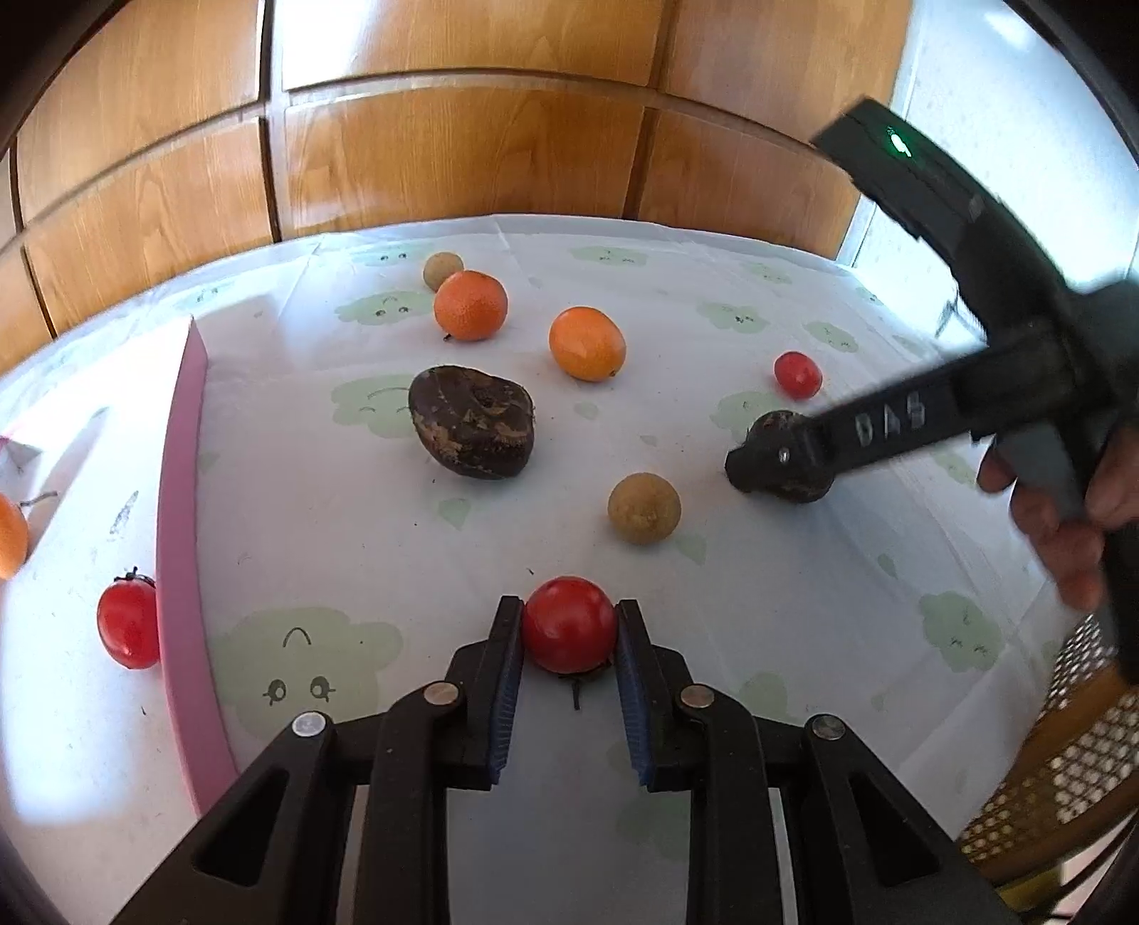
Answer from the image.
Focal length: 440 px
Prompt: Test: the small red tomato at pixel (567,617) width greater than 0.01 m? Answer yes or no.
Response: Yes

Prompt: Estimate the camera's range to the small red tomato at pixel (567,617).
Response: 10.3 cm

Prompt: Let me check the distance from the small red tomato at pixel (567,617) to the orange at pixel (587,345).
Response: 13.1 cm

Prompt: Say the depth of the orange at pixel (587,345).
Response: 19.0 cm

